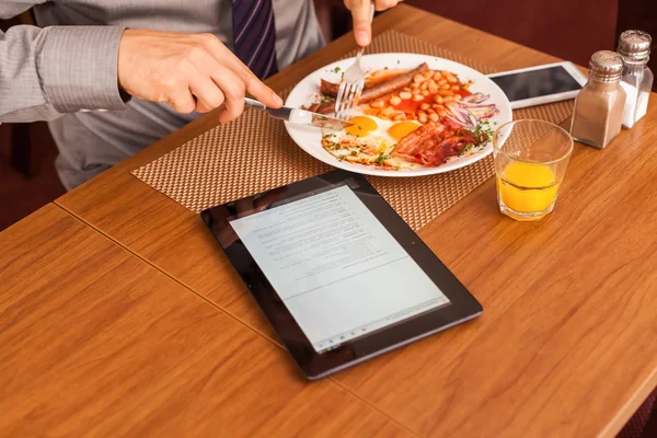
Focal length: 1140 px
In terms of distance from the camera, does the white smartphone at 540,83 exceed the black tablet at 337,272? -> Yes
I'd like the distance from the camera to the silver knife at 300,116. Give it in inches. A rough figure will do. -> 48 inches
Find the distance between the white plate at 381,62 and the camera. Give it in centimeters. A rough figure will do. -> 134 centimeters
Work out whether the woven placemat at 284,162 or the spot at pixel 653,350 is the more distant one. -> The woven placemat at 284,162
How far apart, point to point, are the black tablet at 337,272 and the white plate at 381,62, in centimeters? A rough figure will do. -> 37 centimeters
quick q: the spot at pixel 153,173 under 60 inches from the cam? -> Yes
